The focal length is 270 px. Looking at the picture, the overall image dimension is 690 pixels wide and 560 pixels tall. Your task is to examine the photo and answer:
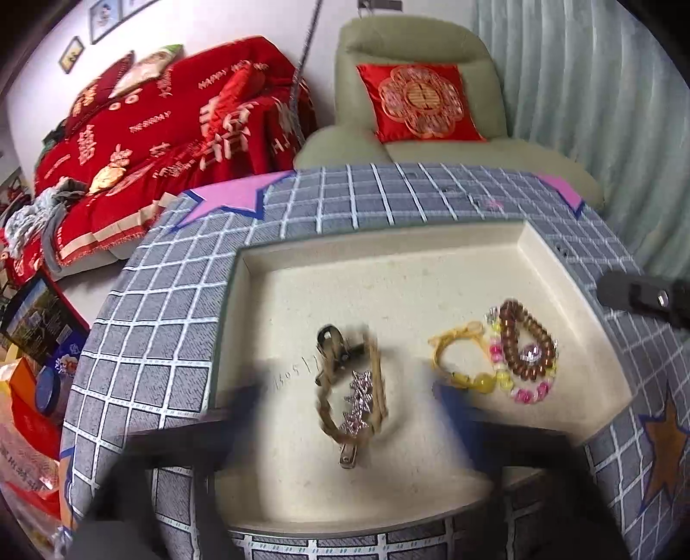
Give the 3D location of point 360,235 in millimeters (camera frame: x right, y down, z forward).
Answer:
(11, -50, 221)

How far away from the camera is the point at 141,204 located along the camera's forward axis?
28.99 inches

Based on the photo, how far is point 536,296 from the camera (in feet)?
0.665

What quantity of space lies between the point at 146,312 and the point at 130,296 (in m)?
0.049

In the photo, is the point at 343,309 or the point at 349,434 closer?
the point at 349,434

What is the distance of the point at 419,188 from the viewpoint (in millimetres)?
329

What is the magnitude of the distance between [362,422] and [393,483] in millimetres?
42

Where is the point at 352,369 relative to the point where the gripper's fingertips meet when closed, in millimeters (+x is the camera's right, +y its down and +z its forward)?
(3, 15, 40)

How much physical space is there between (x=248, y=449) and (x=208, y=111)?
4.807 ft

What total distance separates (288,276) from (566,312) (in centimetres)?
26.0

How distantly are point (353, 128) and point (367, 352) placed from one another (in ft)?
2.625

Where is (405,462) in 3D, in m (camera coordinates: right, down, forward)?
(0.033, 0.097, 0.130)

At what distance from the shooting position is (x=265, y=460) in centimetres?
13.4

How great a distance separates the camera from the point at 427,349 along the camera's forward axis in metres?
0.178

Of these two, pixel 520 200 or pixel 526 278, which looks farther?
pixel 520 200

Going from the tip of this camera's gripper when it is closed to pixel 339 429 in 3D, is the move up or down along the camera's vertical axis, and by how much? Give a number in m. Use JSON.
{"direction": "down", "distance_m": 0.046}

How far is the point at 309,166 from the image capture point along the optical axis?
548mm

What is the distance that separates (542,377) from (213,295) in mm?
284

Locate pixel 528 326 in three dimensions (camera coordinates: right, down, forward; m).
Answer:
(0.131, 0.023, 0.160)

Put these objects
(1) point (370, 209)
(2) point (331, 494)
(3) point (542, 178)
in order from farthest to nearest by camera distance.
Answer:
(3) point (542, 178) > (1) point (370, 209) > (2) point (331, 494)

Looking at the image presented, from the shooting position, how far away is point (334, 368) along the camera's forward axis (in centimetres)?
16.3

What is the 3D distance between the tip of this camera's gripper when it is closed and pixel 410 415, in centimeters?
5.8

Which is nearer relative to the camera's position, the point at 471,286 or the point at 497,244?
the point at 471,286

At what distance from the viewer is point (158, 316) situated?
0.699 feet

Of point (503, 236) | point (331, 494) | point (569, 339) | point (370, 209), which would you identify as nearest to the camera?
point (331, 494)

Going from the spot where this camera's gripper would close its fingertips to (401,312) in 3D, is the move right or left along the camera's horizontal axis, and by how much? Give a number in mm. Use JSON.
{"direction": "right", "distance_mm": 41}

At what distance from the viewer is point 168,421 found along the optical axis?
0.148 metres
